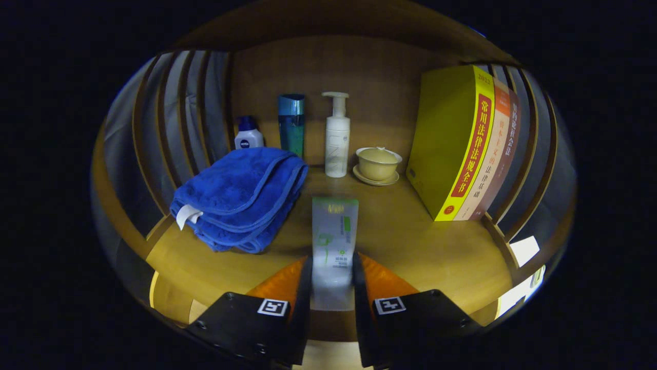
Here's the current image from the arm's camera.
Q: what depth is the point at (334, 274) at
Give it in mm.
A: The point at (334, 274) is at a depth of 113 mm.
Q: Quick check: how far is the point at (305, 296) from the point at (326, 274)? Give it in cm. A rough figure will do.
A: Going straight from the point at (305, 296) to the point at (326, 274) covers 4 cm.
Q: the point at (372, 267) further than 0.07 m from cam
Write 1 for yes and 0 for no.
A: 1
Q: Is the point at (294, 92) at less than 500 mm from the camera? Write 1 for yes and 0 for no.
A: 1
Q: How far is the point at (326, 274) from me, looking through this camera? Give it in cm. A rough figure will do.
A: The point at (326, 274) appears at a camera distance of 11 cm.
